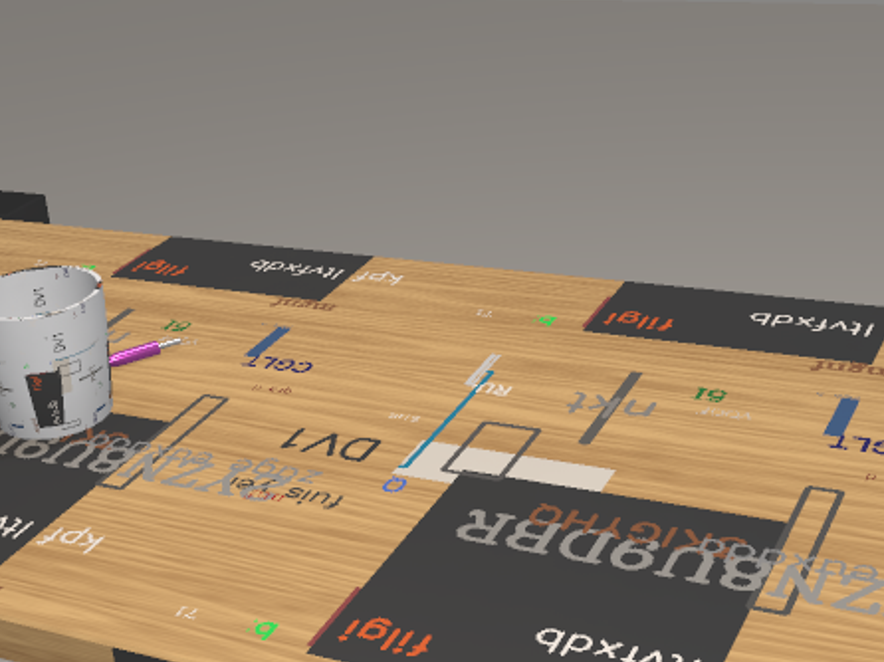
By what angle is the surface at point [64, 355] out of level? Approximately 86°.
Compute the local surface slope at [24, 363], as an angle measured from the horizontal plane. Approximately 86°.
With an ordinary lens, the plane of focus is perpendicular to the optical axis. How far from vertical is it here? Approximately 24°.
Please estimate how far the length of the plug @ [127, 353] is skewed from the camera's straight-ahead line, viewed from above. Approximately 60°.
